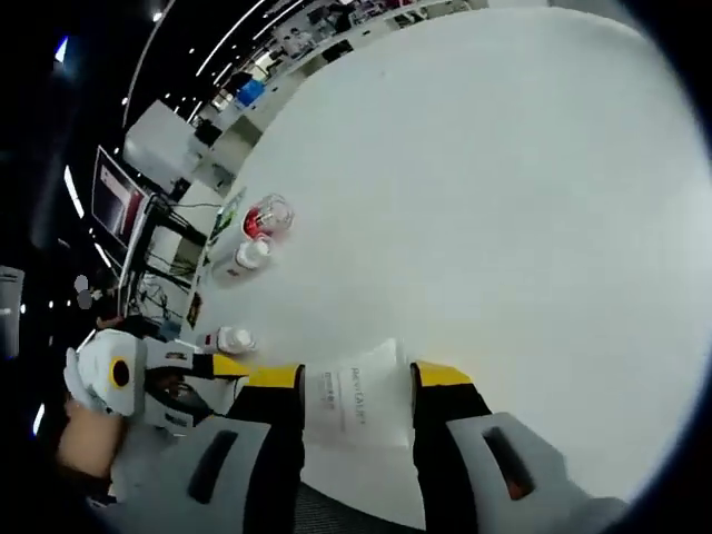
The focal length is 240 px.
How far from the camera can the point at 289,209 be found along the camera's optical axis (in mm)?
262

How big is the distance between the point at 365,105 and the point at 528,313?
336 mm

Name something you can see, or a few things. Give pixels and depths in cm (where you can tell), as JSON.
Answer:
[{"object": "red-lidded clear jar", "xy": [267, 217]}, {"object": "box", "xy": [356, 406]}, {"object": "white-capped bottle", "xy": [247, 258], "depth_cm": 25.4}]

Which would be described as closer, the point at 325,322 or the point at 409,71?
the point at 325,322

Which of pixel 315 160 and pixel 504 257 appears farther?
pixel 315 160

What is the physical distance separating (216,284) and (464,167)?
0.374m

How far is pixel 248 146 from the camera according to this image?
10.091ft

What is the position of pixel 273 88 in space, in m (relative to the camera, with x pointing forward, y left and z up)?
(1.985, 0.958, 1.959)

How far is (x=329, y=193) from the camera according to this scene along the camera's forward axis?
23.8 centimetres

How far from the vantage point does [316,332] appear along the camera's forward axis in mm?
172

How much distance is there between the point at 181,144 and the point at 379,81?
174.31 inches

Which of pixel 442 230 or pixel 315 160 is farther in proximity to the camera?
pixel 315 160

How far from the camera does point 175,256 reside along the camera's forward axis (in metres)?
1.530

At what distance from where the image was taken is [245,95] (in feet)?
6.917

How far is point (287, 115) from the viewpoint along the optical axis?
1.797 ft

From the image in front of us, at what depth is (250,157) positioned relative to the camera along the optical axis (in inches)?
21.75

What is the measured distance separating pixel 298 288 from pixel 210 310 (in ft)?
0.705

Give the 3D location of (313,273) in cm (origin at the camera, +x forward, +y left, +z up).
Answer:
(20.1, 3.9, -0.9)
